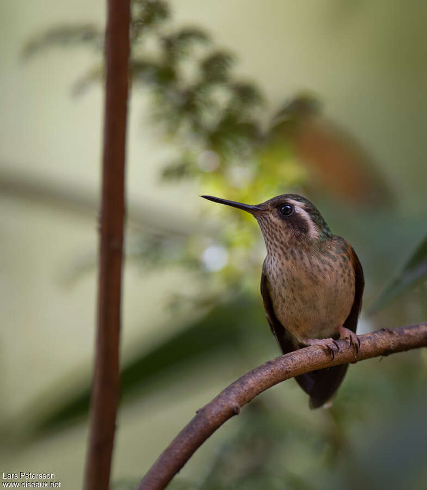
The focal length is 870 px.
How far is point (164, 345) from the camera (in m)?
0.313
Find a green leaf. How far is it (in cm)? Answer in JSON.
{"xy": [168, 357], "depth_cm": 31.1}
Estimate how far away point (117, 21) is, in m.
0.217
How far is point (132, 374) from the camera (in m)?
0.309
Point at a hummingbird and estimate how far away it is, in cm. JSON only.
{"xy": [307, 285], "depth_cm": 23.5}
